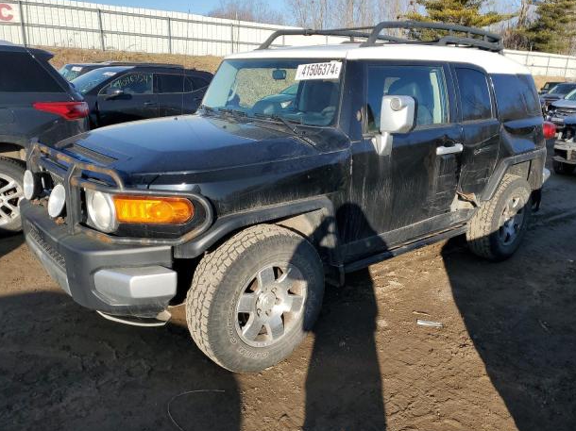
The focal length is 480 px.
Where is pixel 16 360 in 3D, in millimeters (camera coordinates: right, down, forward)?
(-1738, 931, 3116)

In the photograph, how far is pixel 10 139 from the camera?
4.97m

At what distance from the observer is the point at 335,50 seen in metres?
3.49

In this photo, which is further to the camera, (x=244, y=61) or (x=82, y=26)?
(x=82, y=26)

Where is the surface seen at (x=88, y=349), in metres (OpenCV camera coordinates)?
(-1.34, 0.90, 3.27)

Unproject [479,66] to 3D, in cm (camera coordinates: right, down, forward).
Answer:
(176, -137, 443)

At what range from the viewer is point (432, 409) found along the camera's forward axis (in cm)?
282

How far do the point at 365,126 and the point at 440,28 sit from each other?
4.60ft

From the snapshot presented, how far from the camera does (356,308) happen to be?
3.93 meters

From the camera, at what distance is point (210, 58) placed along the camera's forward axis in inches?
1108

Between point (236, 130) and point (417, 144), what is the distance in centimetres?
140

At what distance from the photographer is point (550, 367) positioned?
10.7 feet

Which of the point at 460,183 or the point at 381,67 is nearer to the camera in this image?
the point at 381,67

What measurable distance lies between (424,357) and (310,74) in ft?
7.10

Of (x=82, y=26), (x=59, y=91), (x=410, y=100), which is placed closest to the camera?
(x=410, y=100)

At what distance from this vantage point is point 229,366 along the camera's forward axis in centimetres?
292

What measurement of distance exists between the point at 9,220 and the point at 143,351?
107 inches

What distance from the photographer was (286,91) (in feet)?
12.2

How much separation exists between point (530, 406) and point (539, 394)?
0.16 m

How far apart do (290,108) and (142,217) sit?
1.51 m

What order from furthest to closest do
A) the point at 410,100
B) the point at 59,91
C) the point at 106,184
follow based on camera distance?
the point at 59,91 → the point at 410,100 → the point at 106,184

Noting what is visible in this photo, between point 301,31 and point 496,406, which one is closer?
point 496,406

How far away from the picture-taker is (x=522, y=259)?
17.0ft
